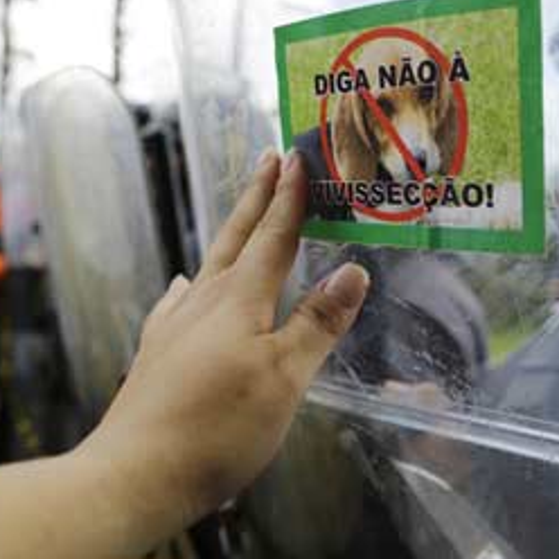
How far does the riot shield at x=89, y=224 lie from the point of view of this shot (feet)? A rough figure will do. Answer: 6 ft from the camera.
